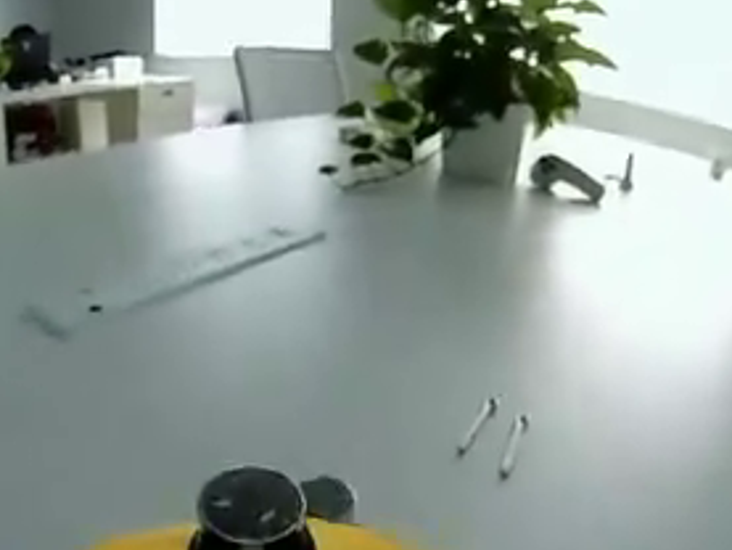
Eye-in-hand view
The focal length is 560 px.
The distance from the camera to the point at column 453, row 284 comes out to 47.7 cm.
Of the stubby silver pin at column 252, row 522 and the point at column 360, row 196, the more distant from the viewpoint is the point at column 360, row 196.
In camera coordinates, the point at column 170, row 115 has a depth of 300.9 cm.
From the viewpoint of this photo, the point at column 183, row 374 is 31.2 cm away.
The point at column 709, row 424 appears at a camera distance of 31.2 cm.
